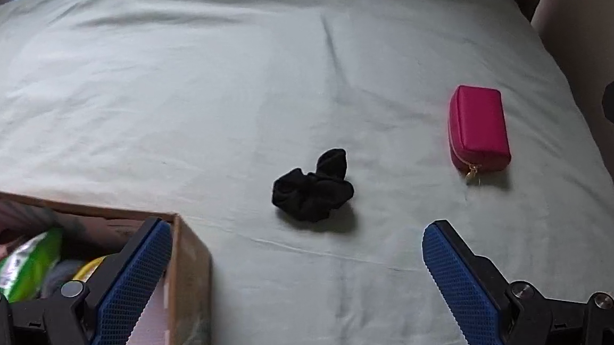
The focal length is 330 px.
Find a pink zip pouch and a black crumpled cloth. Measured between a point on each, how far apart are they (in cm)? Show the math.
Pink zip pouch: at (478, 129), depth ≈ 32.3 cm
Black crumpled cloth: at (313, 191), depth ≈ 30.0 cm
Offset across the image ≈ 19.4 cm
Depth offset = 32.3 − 30.0 = 2.3 cm
Distance = √(offset across the image² + depth offset²) = √(19.4² + 2.3²) = 19.5 cm
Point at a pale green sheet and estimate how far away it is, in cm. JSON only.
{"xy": [192, 99], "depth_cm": 39.9}
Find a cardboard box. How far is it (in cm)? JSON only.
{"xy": [187, 317], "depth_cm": 19.5}
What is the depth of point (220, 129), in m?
0.37
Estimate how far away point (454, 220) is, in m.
0.30
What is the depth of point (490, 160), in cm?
30.9
